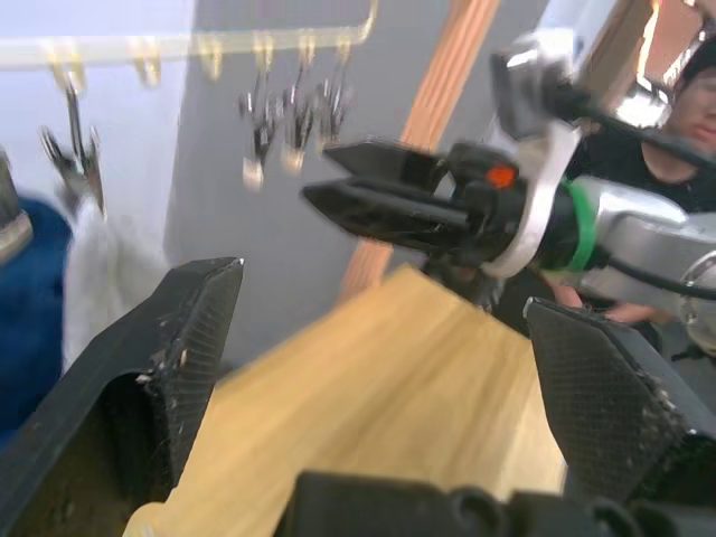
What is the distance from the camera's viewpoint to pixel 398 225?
20.9 cm

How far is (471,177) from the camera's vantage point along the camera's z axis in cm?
22.9

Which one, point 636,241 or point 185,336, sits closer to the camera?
point 185,336

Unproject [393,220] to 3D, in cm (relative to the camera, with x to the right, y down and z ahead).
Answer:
(1.8, -2.4, 20.7)

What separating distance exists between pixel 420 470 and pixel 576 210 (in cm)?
25.1

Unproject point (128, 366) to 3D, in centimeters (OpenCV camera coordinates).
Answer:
(-3.1, 1.3, 6.0)

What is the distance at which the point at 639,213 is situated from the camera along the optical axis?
0.755 ft

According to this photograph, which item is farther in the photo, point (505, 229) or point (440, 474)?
point (440, 474)

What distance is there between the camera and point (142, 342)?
6.4 cm

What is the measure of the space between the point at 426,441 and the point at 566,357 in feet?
1.113

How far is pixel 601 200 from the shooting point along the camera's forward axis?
234mm

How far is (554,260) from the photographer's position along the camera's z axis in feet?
0.779

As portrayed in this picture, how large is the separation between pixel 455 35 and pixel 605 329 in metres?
0.435

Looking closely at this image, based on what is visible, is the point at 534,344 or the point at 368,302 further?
the point at 368,302

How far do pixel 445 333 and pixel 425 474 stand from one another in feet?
0.673

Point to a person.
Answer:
(672,122)

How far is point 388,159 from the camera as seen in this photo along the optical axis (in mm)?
254

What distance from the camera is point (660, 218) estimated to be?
0.229 meters
